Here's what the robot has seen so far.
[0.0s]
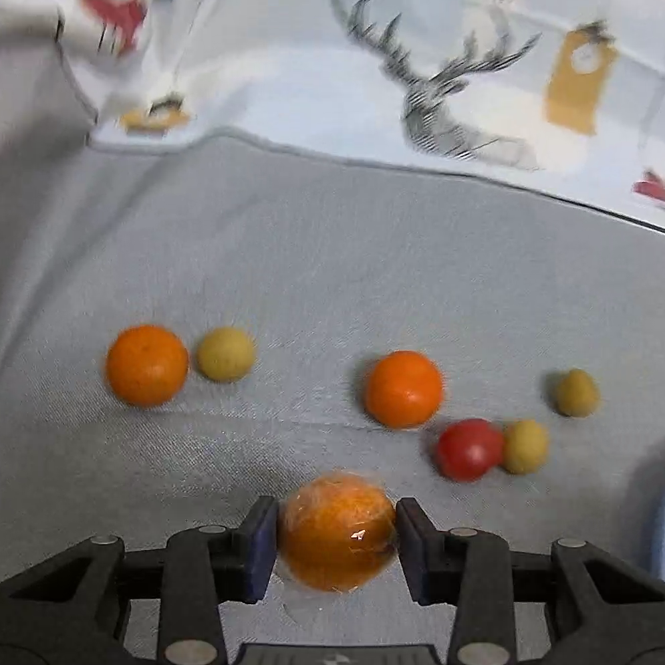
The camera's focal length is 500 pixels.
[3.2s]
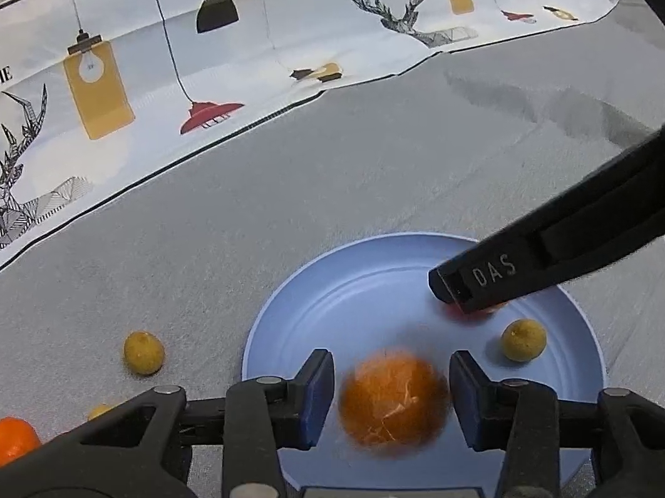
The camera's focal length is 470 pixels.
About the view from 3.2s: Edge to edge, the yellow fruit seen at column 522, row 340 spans 0.030 m.
